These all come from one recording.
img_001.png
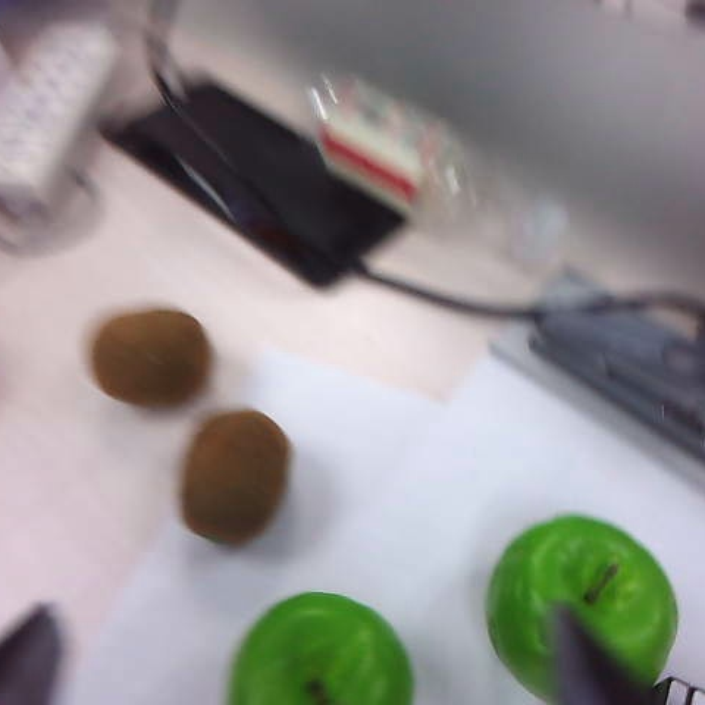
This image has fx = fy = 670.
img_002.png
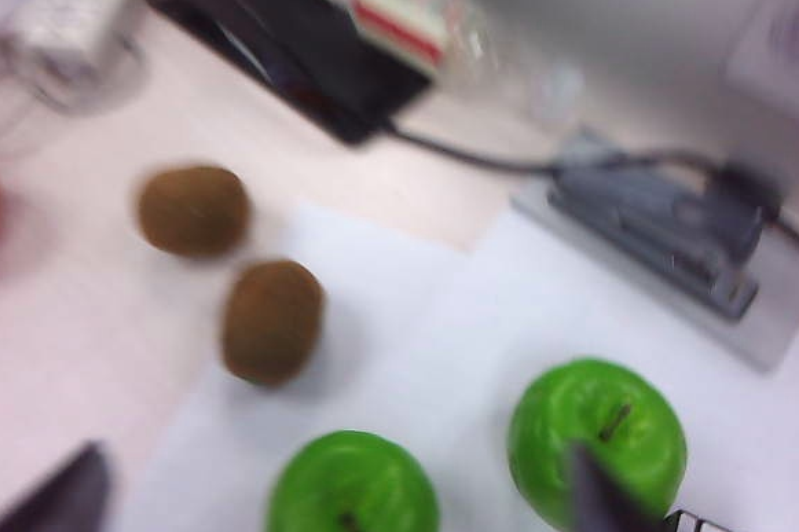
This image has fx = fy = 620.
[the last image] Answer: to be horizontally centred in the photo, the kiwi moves right.
